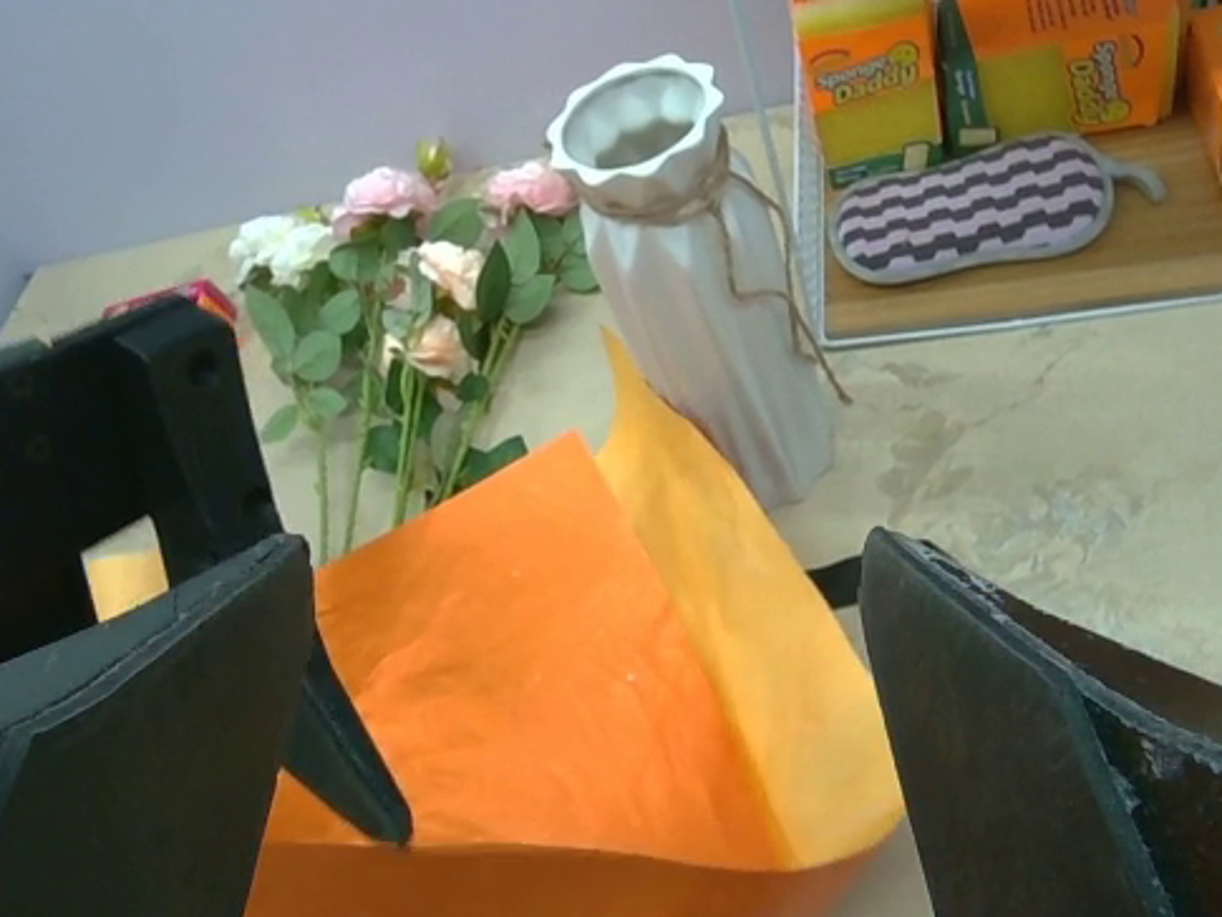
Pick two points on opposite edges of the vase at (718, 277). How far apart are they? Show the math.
Actual span ≈ 7.7 cm
Opposite edges: (618, 322), (784, 249)
Span in the image = sqrt((784 - 618)^2 + (322 - 249)^2) = 181 px
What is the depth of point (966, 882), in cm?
10.7
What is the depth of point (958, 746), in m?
0.109
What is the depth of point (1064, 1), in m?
0.533
